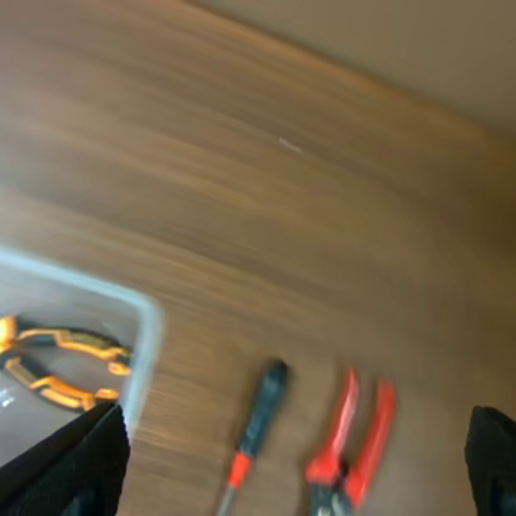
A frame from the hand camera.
Determine how far the end effector tips are from the container at (122, 308). Answer in cm. Round it. Spell it out.
Answer: Thirty-one centimetres.
